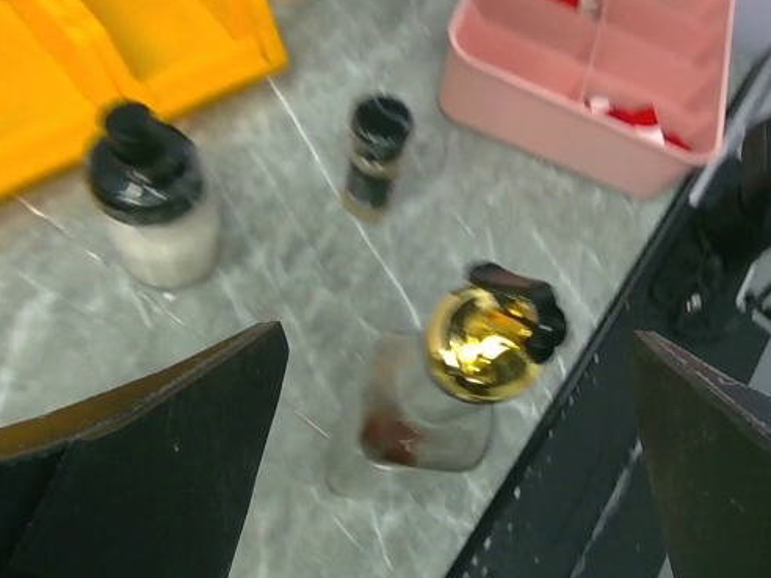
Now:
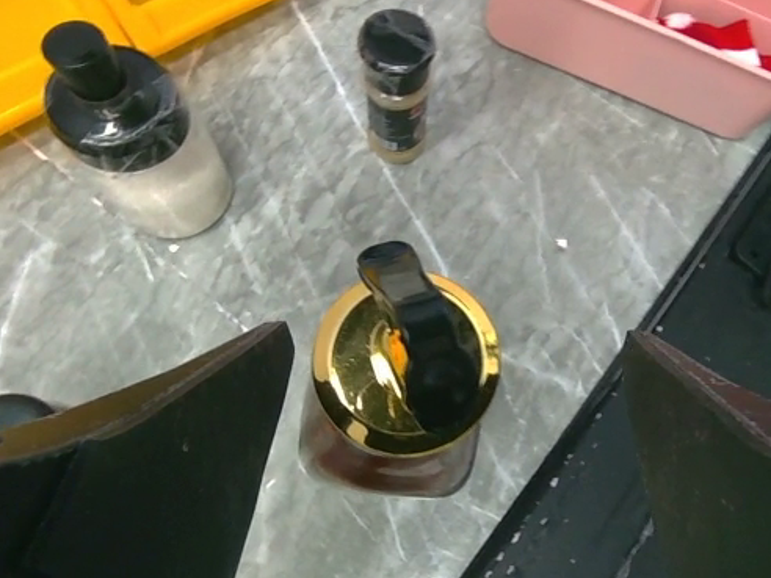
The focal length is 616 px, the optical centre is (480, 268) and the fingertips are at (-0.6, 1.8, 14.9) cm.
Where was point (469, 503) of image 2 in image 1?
[445, 515]
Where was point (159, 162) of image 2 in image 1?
[175, 217]
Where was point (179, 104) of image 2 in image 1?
[200, 169]
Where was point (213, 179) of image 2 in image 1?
[212, 234]
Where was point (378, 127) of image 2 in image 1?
[356, 190]
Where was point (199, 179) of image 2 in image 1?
[202, 233]
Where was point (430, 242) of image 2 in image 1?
[400, 288]
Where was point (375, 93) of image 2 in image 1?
[360, 162]
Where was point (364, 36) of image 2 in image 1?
[355, 116]
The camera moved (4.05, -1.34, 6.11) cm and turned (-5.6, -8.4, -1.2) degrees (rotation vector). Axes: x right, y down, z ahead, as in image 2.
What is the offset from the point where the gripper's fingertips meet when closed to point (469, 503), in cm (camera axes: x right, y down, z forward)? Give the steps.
In image 1: (445, 515)
Lens distortion: small
Corrected for the turn = (445, 515) rotated by (5.6, 8.4, 1.2) degrees = (531, 448)
Parallax in x = 531 - 469 = 62 px
Pixels from centre = 531 - 480 = 51 px
Depth = (focal length * move right - pixels from centre * move ahead) / parallax = (616 * 4.05 - 51 * 6.11) / 62 = (2494.8 - 311.61) / 62 = 2183.19 / 62 = 35.2 cm
Right of the camera = (x - centre x) * depth / focal length = (469 - 480) * 35.2 / 616 = -0.6 cm
Down from the camera = (y - centre y) * depth / focal length = (503 - 268) * 35.2 / 616 = 13.4 cm
Offset = (right, down, depth) - fingertips = (-0.6, 13.4, 35.2) - (-0.6, 1.8, 14.9) = (0.0, 11.6, 20.3) cm
Between the fingers? no
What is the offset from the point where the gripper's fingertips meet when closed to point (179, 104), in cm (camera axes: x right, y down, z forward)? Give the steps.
In image 1: (200, 169)
Lens distortion: small
Corrected for the turn = (200, 169) rotated by (5.6, 8.4, 1.2) degrees = (301, 108)
Parallax in x = 301 - 179 = 122 px
Pixels from centre = 301 - 480 = -179 px
Depth = (focal length * move right - pixels from centre * move ahead) / parallax = (616 * 4.05 - (-179) * 6.11) / 122 = (2494.8 - (-1093.69)) / 122 = 3588.49 / 122 = 29.4 cm
Right of the camera ≈ -14.5 cm
Down from the camera ≈ -7.9 cm
Offset = (right, down, depth) - fingertips = (-14.5, -7.9, 29.4) - (-0.6, 1.8, 14.9) = (-13.9, -9.7, 14.5) cm
Between the fingers? no
